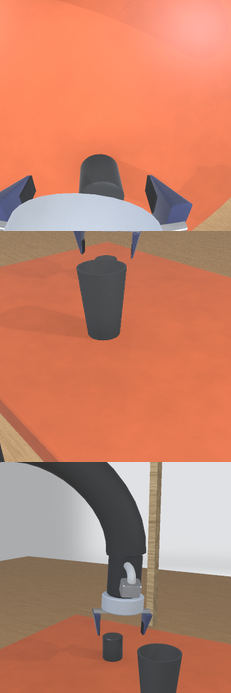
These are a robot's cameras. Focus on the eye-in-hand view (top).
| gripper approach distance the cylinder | 23 millimetres. |
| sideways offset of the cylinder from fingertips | 9 millimetres to the right. |
